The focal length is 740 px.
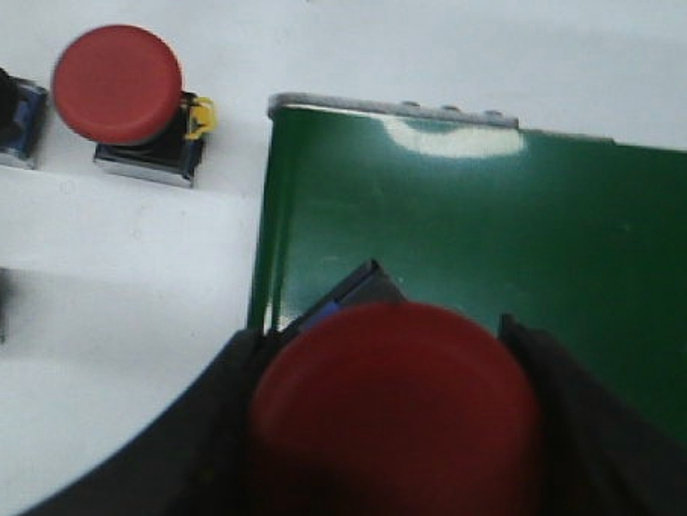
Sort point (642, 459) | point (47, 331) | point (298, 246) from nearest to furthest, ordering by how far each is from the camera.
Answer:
point (642, 459) → point (298, 246) → point (47, 331)

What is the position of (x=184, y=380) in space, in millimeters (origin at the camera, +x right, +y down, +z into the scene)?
(-60, 46, 290)

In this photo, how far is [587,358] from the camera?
229mm

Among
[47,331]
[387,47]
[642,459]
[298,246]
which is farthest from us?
[387,47]

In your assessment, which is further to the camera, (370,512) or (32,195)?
(32,195)

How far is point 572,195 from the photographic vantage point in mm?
235

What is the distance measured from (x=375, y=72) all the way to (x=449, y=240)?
0.110m

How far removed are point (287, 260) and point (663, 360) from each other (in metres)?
0.121

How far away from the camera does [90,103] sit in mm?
230

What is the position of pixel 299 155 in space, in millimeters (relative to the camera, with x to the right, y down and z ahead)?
(-14, -32, 233)

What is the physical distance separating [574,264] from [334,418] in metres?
0.154

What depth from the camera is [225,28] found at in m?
0.311

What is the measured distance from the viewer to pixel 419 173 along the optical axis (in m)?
0.234

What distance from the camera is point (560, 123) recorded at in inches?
12.27

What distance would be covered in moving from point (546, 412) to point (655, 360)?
14.2 centimetres

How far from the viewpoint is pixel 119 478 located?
80 mm

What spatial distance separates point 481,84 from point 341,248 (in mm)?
125

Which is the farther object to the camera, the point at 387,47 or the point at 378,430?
the point at 387,47

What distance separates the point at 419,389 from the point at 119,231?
0.733ft

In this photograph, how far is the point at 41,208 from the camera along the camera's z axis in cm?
29.8

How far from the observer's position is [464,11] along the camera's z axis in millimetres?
318

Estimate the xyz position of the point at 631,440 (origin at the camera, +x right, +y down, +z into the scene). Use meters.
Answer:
(0.034, 0.021, 0.087)
